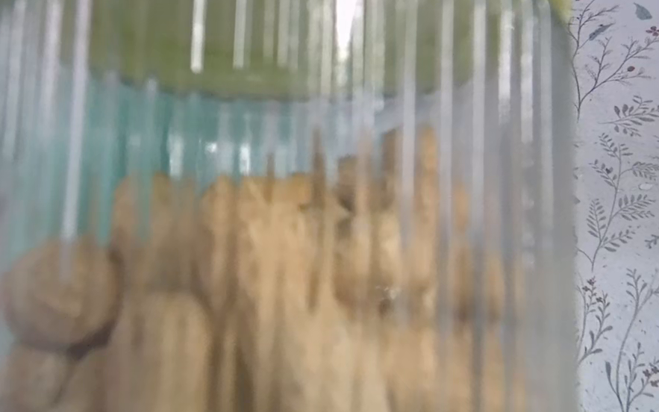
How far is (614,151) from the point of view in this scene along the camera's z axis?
18.12 inches

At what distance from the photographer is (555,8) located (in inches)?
2.44

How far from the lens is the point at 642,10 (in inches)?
22.08

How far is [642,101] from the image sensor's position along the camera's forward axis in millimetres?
487

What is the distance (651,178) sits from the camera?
438 mm

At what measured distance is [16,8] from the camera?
0.051 meters

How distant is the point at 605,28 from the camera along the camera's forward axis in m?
0.554
